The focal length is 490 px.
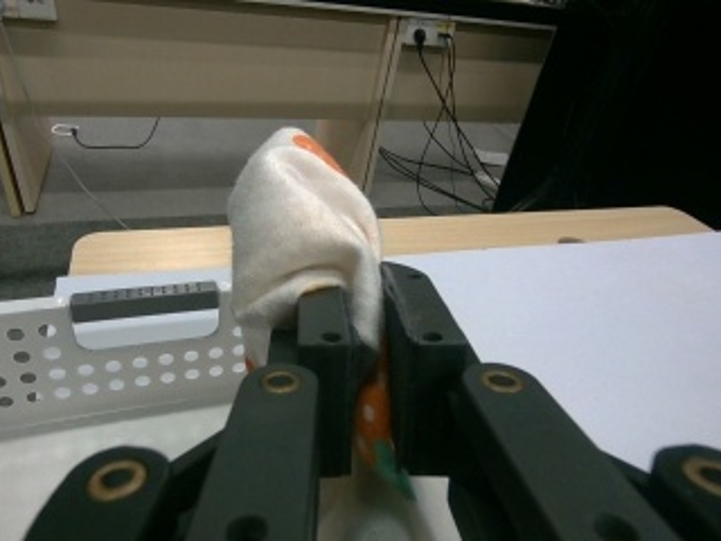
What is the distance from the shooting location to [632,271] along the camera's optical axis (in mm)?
557

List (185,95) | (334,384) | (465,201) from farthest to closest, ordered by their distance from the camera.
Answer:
1. (465,201)
2. (185,95)
3. (334,384)

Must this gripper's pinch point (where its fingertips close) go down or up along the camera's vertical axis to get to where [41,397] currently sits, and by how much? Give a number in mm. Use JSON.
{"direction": "down", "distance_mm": 66}

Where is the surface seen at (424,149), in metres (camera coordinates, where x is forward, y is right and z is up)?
(2.248, 0.286, 0.546)

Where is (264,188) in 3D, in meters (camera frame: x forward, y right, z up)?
(0.101, -0.020, 0.017)

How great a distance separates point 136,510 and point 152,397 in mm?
273

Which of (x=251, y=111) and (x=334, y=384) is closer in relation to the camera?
(x=334, y=384)

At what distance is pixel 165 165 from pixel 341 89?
80.8 centimetres

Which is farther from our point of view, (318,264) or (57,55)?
(57,55)

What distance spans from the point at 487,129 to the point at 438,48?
2.830 ft

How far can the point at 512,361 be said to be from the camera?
40.1 cm

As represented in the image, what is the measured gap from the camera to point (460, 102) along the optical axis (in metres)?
1.83

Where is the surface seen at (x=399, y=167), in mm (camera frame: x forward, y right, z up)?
(2256, 175, 467)

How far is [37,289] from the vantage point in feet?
4.30

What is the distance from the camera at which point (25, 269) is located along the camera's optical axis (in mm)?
1360

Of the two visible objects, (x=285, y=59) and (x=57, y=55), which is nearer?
(x=57, y=55)

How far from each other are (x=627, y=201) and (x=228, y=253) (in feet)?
4.17

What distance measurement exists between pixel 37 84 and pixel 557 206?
1652 millimetres

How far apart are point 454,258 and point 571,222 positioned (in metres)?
0.25

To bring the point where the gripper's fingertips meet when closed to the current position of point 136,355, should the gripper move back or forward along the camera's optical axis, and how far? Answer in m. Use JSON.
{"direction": "forward", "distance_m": 0.161}

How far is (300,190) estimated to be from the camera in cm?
10.0

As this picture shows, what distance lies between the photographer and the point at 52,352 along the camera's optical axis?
25.4cm

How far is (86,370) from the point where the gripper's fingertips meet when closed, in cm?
22.6

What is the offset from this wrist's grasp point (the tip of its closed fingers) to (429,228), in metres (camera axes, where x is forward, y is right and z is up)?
(0.479, 0.080, 0.057)

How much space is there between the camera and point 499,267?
20.24 inches

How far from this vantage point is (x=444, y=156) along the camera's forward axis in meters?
2.23

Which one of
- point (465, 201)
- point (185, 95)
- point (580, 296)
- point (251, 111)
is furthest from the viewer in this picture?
point (465, 201)
